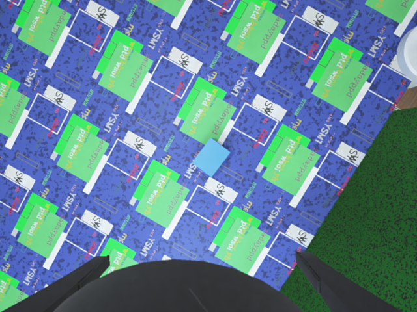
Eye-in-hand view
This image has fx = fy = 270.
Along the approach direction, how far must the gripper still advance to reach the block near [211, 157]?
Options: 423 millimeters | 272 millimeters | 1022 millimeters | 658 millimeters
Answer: 272 millimeters
